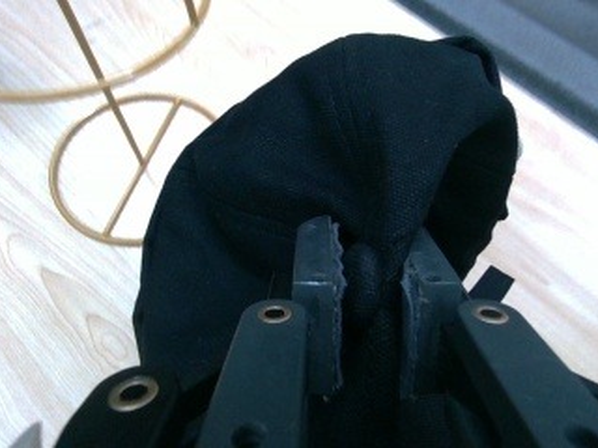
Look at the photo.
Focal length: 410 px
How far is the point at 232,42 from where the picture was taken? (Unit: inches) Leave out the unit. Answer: 17.4
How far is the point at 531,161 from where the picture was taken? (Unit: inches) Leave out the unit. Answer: 15.6
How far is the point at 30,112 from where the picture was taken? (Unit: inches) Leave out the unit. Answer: 15.5
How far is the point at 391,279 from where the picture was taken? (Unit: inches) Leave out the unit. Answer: 3.4
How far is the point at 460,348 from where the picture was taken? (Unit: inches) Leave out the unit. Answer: 2.6
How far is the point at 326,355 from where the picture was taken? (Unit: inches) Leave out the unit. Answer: 3.1
